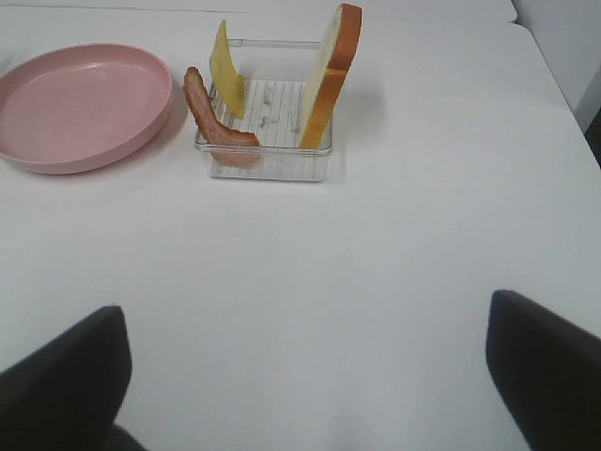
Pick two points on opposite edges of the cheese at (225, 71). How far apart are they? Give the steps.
Actual size ≈ 8.9 cm
Endpoints: (215, 39), (241, 118)
Size in pixels = √((241 − 215)² + (118 − 39)²) = 83 px
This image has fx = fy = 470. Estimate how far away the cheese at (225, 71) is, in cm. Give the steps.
Depth = focal length × actual size ÷ size in pixels = 470 × 8.9 ÷ 83 = 50.4 cm
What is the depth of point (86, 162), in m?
0.464
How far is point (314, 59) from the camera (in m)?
0.569
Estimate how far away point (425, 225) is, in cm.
44.5
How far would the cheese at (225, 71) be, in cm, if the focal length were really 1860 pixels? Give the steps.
Depth = focal length × actual size ÷ size in pixels = 1860 × 8.9 ÷ 83 = 199.4 cm
